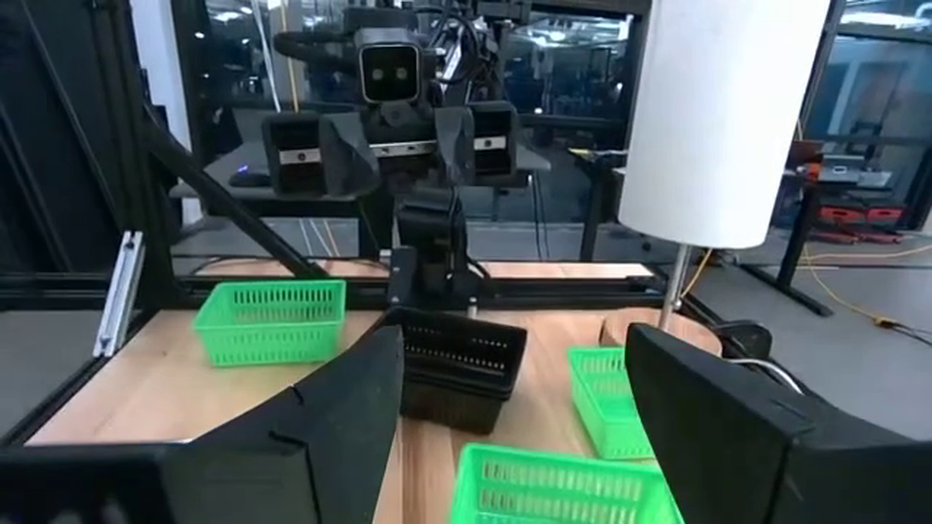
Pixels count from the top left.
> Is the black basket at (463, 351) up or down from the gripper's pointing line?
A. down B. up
A
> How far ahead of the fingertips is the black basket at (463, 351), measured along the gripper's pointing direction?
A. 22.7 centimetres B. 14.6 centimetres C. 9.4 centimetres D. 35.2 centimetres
D
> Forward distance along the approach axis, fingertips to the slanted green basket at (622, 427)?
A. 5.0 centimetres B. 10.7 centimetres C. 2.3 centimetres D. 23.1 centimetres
D
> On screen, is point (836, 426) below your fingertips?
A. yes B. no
A
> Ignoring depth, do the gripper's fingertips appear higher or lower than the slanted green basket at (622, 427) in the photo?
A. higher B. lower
A
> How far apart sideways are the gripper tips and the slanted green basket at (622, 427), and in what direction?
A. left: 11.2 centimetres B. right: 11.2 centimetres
B
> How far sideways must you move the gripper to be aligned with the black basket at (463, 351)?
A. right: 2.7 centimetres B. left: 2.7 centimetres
B
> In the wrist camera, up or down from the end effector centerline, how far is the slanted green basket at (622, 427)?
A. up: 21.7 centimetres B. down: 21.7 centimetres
B
